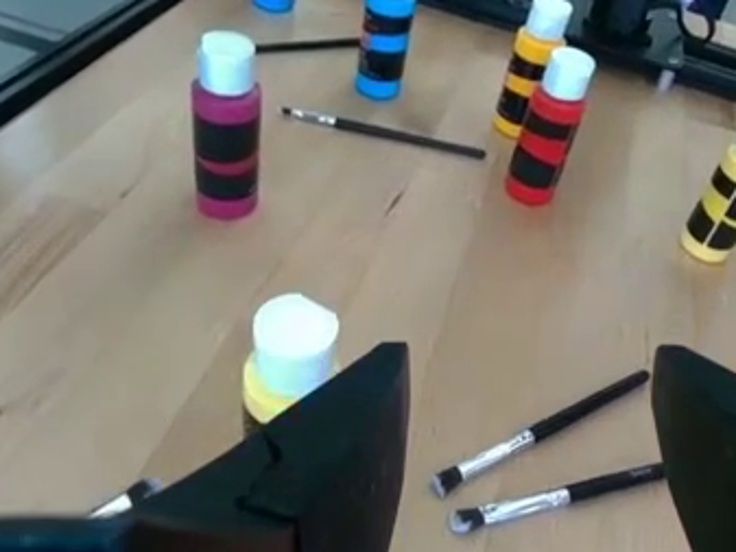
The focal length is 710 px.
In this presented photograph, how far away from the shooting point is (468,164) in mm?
479

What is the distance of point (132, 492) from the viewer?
0.292m

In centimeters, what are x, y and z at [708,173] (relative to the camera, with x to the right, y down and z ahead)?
(26.1, -7.9, 51.0)

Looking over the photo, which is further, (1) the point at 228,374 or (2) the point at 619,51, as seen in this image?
(2) the point at 619,51

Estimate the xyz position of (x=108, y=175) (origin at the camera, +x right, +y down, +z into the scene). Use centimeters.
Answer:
(-14.5, -5.8, 42.7)

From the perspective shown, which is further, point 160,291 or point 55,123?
point 55,123

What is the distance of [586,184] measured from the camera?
0.480m

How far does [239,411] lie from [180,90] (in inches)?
10.33

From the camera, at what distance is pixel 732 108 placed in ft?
1.953

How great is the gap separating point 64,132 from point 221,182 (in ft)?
0.403

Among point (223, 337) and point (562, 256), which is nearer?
point (223, 337)

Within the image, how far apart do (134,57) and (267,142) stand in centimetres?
13.0

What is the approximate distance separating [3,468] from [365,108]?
0.320 meters

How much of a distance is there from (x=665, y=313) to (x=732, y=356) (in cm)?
4.5

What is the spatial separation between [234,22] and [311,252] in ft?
0.867

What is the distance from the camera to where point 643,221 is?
458 mm

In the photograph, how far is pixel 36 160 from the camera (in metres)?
0.429

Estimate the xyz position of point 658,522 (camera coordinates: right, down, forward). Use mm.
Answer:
(130, 111, 305)

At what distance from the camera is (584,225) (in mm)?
448

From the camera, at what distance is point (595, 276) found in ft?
1.361

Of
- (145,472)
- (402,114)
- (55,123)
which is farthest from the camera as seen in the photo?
(402,114)

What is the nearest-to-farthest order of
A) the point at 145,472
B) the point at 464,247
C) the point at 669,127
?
the point at 145,472 → the point at 464,247 → the point at 669,127

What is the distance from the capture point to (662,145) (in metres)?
0.533
